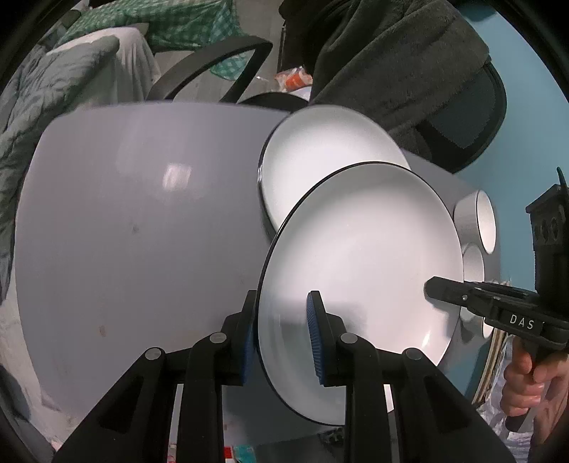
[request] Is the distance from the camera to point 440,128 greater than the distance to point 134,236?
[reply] Yes.
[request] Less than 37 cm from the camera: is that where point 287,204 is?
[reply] Yes.
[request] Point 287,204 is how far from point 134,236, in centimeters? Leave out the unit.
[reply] 13.5
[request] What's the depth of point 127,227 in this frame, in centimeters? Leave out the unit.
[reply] 15.3
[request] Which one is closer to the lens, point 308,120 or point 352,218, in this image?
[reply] point 352,218
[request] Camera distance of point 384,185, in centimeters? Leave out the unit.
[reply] 12.9
